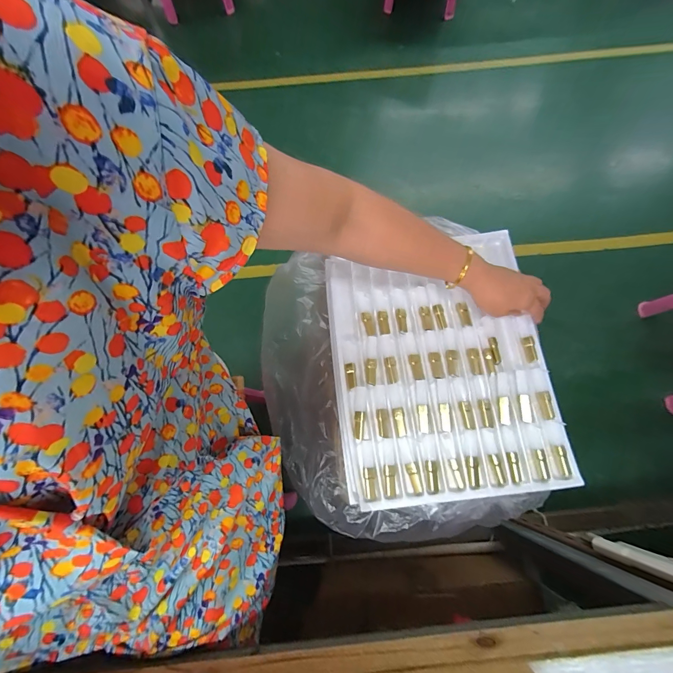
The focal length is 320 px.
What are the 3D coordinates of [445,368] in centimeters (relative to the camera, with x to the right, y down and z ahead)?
(16.4, 4.8, 48.3)

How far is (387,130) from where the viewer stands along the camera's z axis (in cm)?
151.1

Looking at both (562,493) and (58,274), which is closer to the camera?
(58,274)

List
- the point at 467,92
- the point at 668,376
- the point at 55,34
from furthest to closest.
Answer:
1. the point at 467,92
2. the point at 668,376
3. the point at 55,34

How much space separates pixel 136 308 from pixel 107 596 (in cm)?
29.6

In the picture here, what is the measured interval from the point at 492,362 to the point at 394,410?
0.165m

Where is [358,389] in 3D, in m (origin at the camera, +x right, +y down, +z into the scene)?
(0.033, 0.079, 0.482)

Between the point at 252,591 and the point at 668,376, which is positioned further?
the point at 668,376

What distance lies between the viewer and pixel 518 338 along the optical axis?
504 millimetres

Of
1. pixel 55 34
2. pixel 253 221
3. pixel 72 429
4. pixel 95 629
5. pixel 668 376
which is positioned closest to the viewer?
pixel 55 34

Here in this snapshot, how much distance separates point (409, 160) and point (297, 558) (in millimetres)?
1657

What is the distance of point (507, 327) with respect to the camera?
505 millimetres

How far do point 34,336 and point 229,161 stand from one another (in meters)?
0.133

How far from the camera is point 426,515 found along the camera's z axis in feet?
1.524

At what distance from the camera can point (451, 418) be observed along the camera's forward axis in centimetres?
46.4

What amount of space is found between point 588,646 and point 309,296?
0.529 m

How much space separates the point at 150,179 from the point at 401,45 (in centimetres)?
223.7

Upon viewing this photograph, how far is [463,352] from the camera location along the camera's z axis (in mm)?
490

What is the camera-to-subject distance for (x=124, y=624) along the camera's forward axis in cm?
30.8

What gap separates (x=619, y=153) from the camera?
4.799ft

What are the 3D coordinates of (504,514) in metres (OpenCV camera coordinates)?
(0.246, 0.261, 0.471)

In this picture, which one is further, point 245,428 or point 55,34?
point 245,428

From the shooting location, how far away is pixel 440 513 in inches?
18.19
